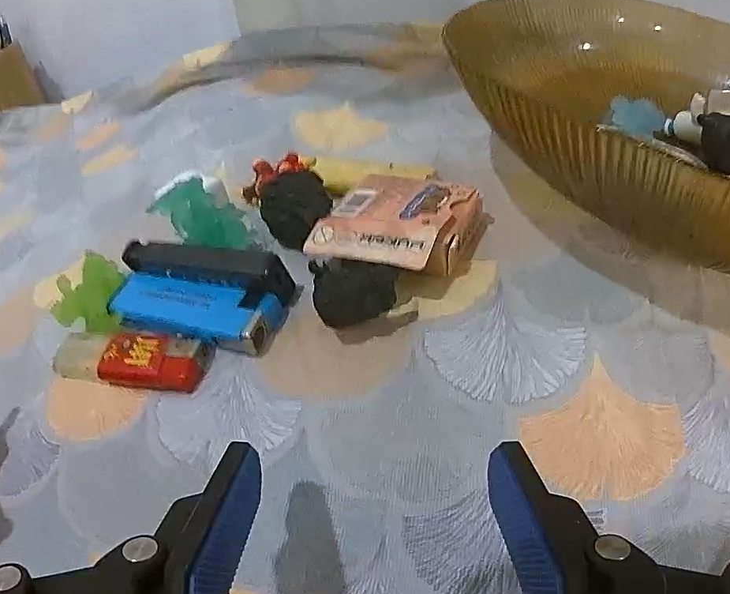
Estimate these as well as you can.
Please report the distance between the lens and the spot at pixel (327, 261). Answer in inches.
That's 7.2 inches.
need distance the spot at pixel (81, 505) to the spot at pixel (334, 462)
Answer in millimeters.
Approximately 95 millimeters.
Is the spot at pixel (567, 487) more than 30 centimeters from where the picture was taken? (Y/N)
N
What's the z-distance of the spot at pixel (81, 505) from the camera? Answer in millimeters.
The spot at pixel (81, 505) sits about 141 millimeters away.
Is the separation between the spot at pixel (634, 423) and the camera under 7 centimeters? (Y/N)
N
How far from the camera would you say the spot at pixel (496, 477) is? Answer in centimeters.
Roughly 10.3 centimeters from the viewpoint.
